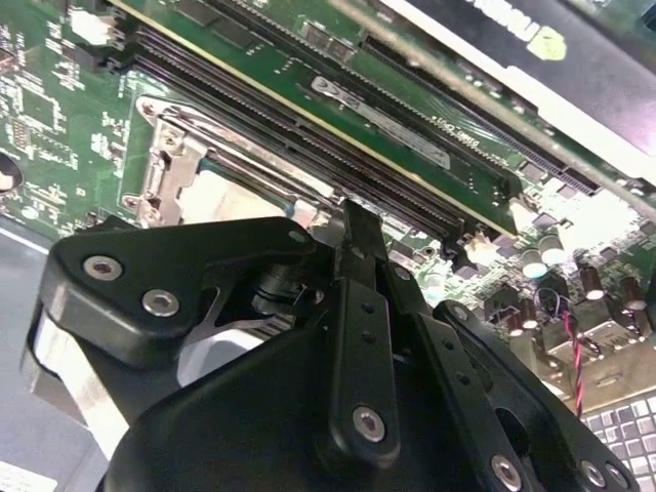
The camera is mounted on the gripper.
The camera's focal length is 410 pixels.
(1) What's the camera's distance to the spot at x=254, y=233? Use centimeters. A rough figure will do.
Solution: roughly 10 cm
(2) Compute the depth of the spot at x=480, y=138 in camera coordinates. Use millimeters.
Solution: roughly 137 mm
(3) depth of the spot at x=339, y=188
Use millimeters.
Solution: roughly 161 mm
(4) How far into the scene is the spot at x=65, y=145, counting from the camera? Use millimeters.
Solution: roughly 181 mm
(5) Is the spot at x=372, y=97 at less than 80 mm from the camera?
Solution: no
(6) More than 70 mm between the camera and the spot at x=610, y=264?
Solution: yes
